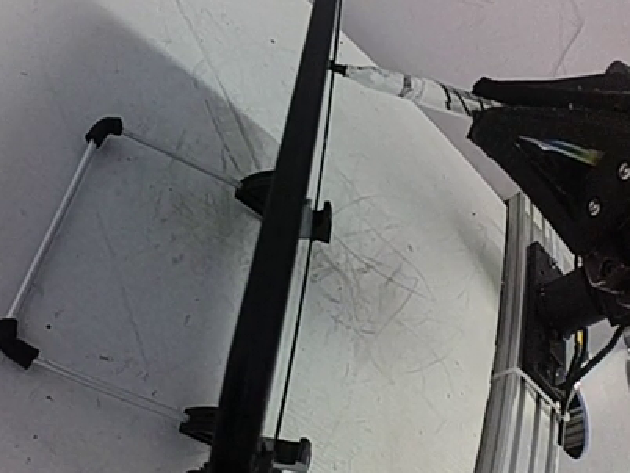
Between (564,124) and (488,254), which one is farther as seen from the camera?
(488,254)

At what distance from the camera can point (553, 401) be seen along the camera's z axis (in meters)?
0.479

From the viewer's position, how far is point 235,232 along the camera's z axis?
0.339 meters

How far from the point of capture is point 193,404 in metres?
0.262

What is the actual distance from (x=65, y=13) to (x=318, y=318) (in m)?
0.281

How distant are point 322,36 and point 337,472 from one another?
0.875ft

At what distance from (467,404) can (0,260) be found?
1.179 feet

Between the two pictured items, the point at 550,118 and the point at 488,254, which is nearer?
the point at 550,118

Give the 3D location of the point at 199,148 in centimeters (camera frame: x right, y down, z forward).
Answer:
(-7.8, -6.0, 35.4)

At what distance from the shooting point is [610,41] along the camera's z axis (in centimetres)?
52.7

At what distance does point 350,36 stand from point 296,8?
9.6 cm

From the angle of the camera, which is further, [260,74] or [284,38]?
[284,38]

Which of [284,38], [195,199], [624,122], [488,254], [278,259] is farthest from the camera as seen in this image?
[488,254]

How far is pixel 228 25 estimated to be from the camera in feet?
1.476

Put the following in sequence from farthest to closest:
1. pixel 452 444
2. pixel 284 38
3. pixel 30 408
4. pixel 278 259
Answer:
pixel 284 38 → pixel 452 444 → pixel 30 408 → pixel 278 259

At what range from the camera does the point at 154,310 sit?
27.4 cm

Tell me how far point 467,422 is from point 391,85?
1.029ft

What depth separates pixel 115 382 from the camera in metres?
0.240

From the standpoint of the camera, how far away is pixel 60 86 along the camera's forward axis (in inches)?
11.77

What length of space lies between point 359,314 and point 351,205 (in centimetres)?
9.8

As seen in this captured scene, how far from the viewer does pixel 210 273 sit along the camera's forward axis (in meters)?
0.311

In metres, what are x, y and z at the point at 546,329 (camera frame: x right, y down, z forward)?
(0.241, 0.096, 0.516)

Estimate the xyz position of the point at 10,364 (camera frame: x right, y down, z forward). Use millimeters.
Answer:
(-136, 60, 209)
